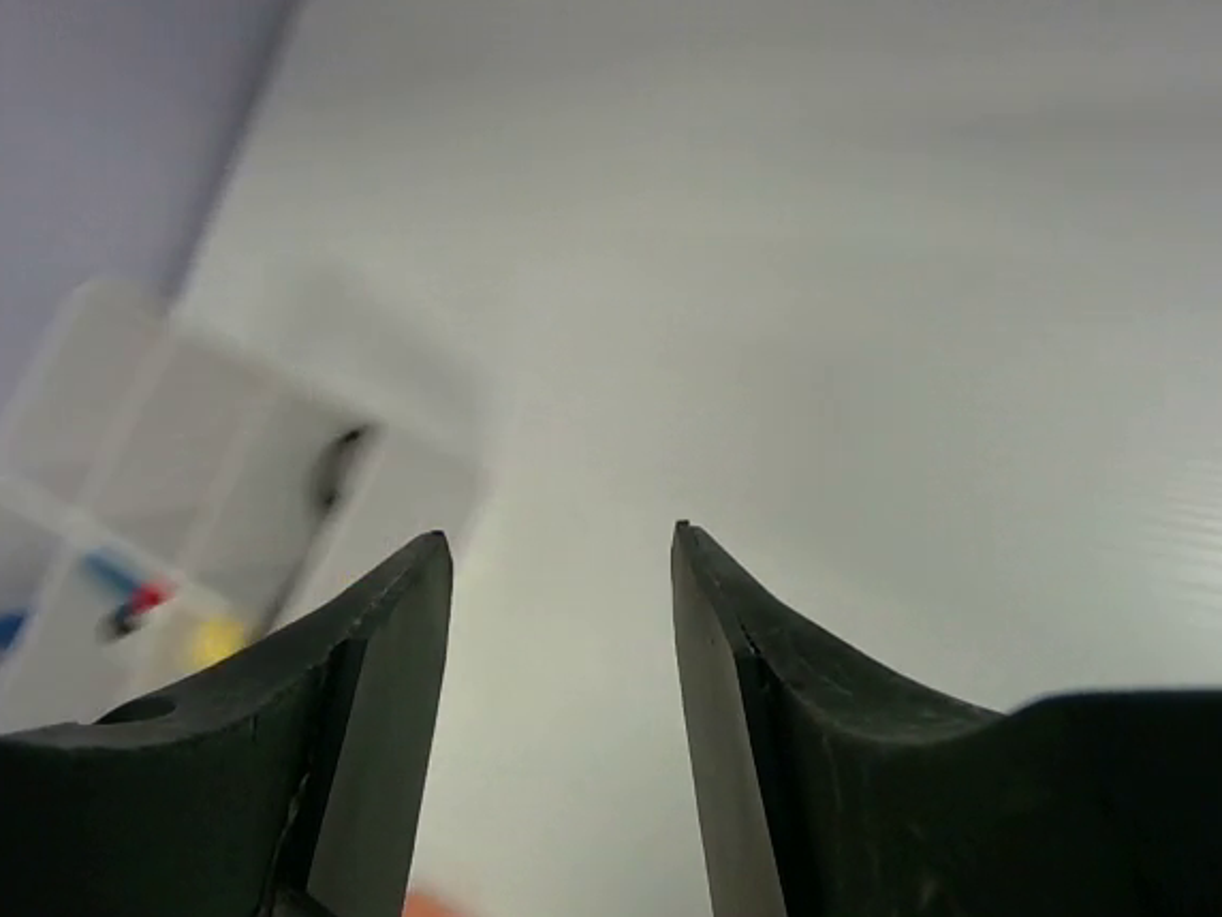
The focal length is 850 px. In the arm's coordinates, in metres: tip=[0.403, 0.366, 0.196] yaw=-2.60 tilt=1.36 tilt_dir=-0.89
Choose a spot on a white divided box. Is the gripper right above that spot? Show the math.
White divided box: at (150, 449)
Where the gripper would land: (846, 679)
Offset right in the image ~ -0.245 m
Offset up in the image ~ 0.101 m
Image right, in the arm's axes = (cos(yaw), sin(yaw)) = (cos(-2.60), sin(-2.60)) = (-0.857, -0.516)
Image up, in the arm's axes = (-sin(yaw), cos(yaw)) = (0.516, -0.857)
Move = offset right * image right + offset up * image up = -0.245 * (-0.857, -0.516) + 0.101 * (0.516, -0.857) = (0.262, 0.040) m
Target = tip + move = (0.403, 0.366) + (0.262, 0.040) = (0.665, 0.406) m
Length of the move = sqrt(0.262**2 + 0.040**2) = 0.265 m
Lined up (within 0.02 m)? 0.265 >= 0.02, so no
